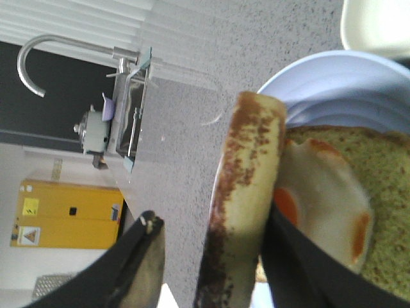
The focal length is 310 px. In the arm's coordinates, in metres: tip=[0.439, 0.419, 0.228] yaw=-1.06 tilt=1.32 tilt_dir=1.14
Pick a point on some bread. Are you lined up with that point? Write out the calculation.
Bread: pixel (247, 192)
Spot straight below the gripper: (352, 248)
Error right in the image ≈ 0.031 m (as if seen from straight overhead; perspective puts the point's pixel left of the landing spot)
Error up in the image ≈ 0.003 m
Image right, in the arm's axes = (cos(yaw), sin(yaw)) = (cos(-1.06), sin(-1.06)) = (0.489, -0.872)
Image up, in the arm's axes = (-sin(yaw), cos(yaw)) = (0.872, 0.489)
Move = error right × image right + error up × image up = 0.031 × (0.489, -0.872) + 0.003 × (0.872, 0.489) = (0.018, -0.026) m
New position = tip + move = (0.439, 0.419) + (0.018, -0.026) = (0.457, 0.393) m
Length of the move = √(0.018² + (-0.026)²) = 0.032 m
Lined up (within 0.02 m)? 0.032 ≥ 0.02, so no
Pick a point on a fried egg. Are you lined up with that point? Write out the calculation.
Fried egg: pixel (320, 199)
Spot straight below the gripper: (352, 248)
Error right in the image ≈ -0.010 m
Error up in the image ≈ 0.026 m
Image right, in the arm's axes = (cos(yaw), sin(yaw)) = (cos(-1.06), sin(-1.06)) = (0.489, -0.872)
Image up, in the arm's axes = (-sin(yaw), cos(yaw)) = (0.872, 0.489)
Move = error right × image right + error up × image up = -0.010 × (0.489, -0.872) + 0.026 × (0.872, 0.489) = (0.018, 0.021) m
New position = tip + move = (0.439, 0.419) + (0.018, 0.021) = (0.457, 0.440) m
Length of the move = √(0.018² + 0.021²) = 0.028 m
Lined up (within 0.02 m)? 0.028 ≥ 0.02, so no
